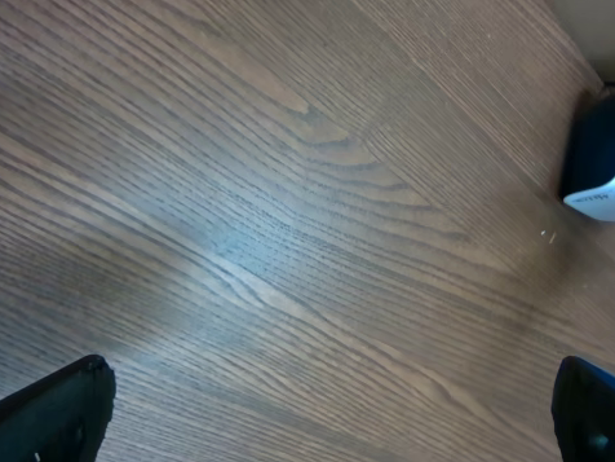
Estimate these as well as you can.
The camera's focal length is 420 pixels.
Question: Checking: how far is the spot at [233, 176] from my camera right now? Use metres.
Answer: 0.274 m

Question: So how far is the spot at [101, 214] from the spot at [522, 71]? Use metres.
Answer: 0.386 m

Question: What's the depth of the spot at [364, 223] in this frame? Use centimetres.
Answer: 31.8 cm

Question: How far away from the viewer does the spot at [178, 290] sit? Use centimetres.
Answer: 26.0 cm

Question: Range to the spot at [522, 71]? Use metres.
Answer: 0.393 m

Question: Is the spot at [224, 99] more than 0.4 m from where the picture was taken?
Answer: nope

